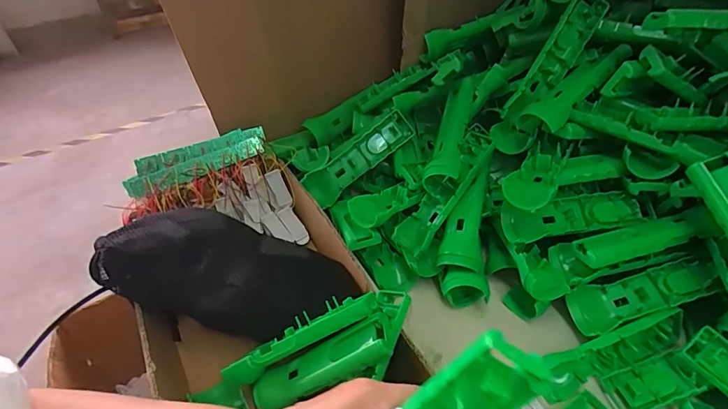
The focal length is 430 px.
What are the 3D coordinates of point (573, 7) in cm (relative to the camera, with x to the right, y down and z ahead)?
(21.7, -20.4, 44.9)

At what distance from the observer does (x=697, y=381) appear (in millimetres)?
392

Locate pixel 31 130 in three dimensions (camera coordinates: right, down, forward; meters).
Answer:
(-1.034, -0.232, 1.352)

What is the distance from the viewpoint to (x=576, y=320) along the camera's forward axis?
1.466 ft

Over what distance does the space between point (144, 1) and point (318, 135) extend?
1.175 m

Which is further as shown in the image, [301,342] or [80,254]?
[80,254]

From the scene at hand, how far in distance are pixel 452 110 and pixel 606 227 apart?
0.213m

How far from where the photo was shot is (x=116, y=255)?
41.8 cm

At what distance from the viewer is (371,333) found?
1.299 ft

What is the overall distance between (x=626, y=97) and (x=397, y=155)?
0.864ft

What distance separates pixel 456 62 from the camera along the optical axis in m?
0.505

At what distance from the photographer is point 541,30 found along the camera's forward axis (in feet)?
1.716

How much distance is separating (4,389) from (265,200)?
1.172 feet

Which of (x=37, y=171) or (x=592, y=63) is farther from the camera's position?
(x=37, y=171)

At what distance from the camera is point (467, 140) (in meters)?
0.494

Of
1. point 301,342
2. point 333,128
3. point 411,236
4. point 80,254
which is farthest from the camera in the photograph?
point 80,254

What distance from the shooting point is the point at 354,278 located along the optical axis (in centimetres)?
47.2

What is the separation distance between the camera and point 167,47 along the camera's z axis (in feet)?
5.376

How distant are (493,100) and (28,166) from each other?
1398 millimetres

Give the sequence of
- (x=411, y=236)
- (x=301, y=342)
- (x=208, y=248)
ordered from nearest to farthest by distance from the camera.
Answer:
(x=301, y=342) → (x=208, y=248) → (x=411, y=236)

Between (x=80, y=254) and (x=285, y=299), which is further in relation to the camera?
(x=80, y=254)

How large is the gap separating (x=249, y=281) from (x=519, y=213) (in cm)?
29.6

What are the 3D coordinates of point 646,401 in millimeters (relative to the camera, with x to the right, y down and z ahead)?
(261, 183, 402)
